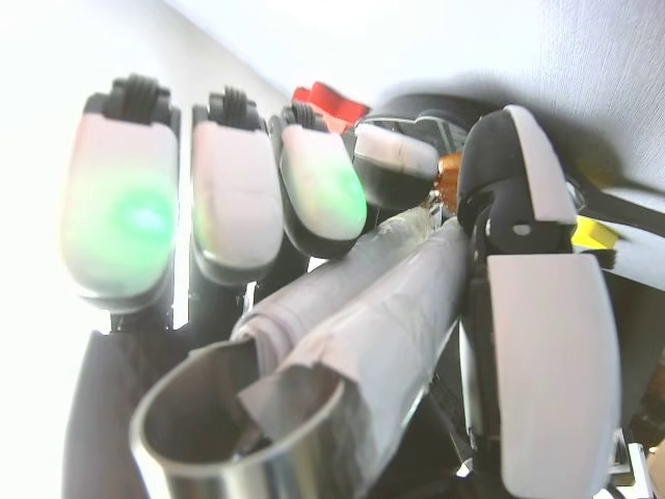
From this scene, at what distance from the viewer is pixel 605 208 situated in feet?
0.629
